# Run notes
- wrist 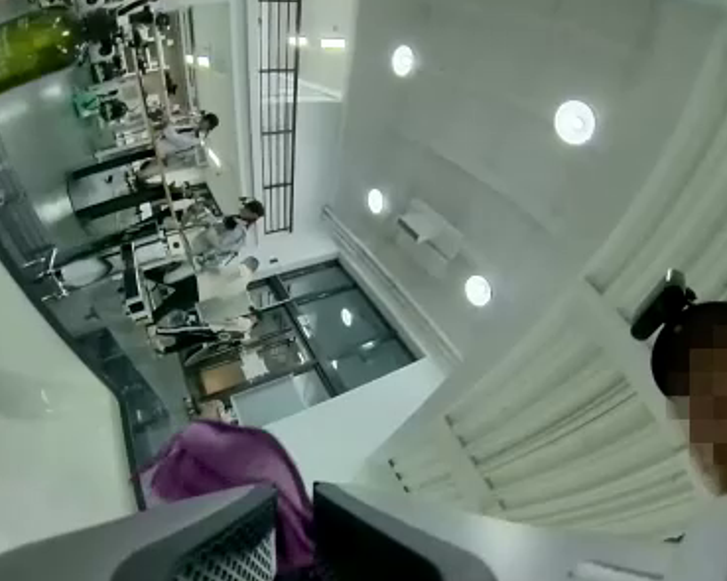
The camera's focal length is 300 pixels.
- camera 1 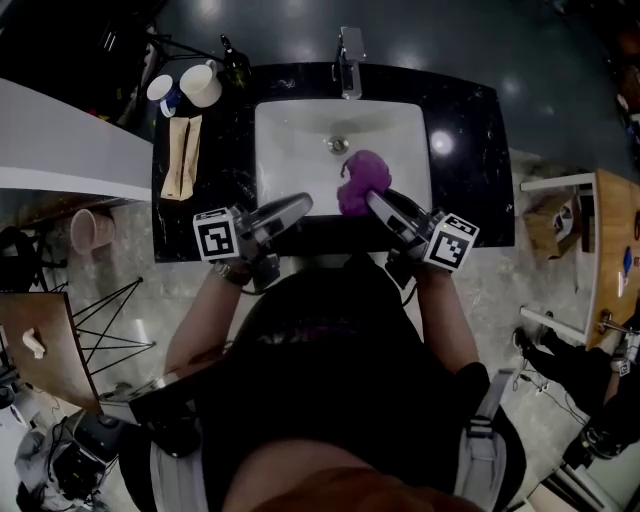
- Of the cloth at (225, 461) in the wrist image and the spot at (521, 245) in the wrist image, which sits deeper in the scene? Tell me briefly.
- The spot at (521, 245) in the wrist image, by depth.
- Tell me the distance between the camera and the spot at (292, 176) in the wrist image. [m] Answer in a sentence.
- It's roughly 6.27 m from the lens.
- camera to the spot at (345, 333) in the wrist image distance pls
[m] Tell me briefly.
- Looks like 6.04 m.
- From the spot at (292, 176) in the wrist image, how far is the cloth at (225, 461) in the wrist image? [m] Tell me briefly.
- Straight line: 6.85 m.
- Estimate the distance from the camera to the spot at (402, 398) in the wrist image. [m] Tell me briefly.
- Depth: 4.86 m.
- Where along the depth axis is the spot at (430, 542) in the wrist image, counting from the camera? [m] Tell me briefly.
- 0.06 m.
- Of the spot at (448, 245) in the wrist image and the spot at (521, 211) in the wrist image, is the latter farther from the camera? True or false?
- False
